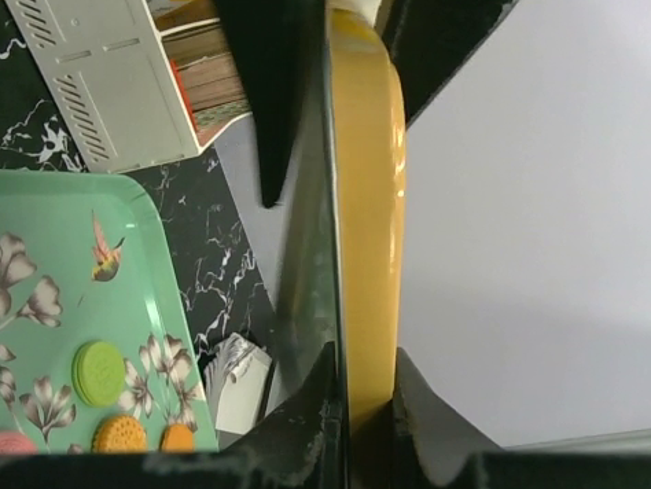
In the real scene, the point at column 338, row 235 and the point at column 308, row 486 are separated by 0.039 metres, point to point.
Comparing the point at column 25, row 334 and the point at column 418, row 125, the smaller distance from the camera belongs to the point at column 25, row 334.
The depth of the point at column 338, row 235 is 0.086 metres.
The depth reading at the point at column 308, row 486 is 0.059 metres.
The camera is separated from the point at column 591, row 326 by 0.691 metres.
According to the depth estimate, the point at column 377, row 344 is 0.093 metres from the camera.
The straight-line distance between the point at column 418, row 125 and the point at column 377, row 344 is 0.549 metres.
